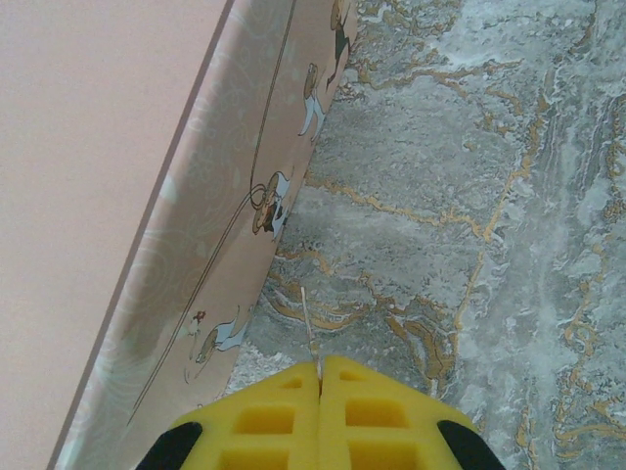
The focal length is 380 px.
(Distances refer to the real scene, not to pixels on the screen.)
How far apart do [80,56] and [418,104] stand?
113 millimetres

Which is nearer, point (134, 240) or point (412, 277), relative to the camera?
point (134, 240)

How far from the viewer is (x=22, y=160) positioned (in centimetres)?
7.6

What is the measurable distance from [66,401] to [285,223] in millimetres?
97

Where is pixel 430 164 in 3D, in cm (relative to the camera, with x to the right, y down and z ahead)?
(4.4, -2.7, 14.4)

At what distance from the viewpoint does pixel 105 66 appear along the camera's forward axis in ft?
0.24

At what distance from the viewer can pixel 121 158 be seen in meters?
0.07

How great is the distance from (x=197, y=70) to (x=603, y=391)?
0.513ft

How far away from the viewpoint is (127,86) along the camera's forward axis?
0.07 meters

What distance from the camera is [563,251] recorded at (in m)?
0.13

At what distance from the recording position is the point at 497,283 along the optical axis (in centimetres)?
13.7

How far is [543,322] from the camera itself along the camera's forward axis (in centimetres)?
13.3

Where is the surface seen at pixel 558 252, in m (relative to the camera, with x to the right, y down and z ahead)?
(0.086, 0.006, 0.134)

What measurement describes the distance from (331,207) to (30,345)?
0.341 feet

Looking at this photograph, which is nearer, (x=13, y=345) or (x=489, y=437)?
(x=13, y=345)

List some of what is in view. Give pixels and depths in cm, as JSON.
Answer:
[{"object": "key", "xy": [309, 322], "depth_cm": 14.8}]

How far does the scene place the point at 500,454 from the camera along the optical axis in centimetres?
13.2
